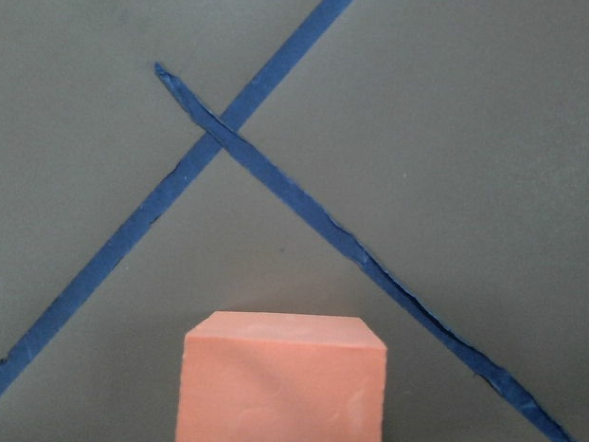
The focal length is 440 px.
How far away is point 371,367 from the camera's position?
0.126 metres

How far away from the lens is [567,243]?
19.2 centimetres

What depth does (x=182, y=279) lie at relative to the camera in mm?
188

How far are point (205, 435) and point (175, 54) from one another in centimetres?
15.1

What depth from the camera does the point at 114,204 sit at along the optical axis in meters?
0.188

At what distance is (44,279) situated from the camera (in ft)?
0.612

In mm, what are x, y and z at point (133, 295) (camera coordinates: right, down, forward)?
(-68, 32, 187)

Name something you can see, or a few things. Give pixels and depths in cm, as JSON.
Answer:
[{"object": "orange block", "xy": [282, 383], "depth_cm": 12.6}]

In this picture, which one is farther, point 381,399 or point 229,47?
point 229,47

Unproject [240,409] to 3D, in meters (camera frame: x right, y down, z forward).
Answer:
(-0.015, 0.054, 0.125)

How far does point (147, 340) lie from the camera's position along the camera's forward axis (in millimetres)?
187

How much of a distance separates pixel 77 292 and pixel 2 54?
10.7 centimetres

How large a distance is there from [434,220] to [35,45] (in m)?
0.188

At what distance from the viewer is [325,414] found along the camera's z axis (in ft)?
0.408

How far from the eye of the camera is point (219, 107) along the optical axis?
19.0 cm

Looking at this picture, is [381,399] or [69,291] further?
[69,291]

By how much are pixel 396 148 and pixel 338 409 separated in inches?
4.44

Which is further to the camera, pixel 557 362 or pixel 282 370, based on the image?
pixel 557 362
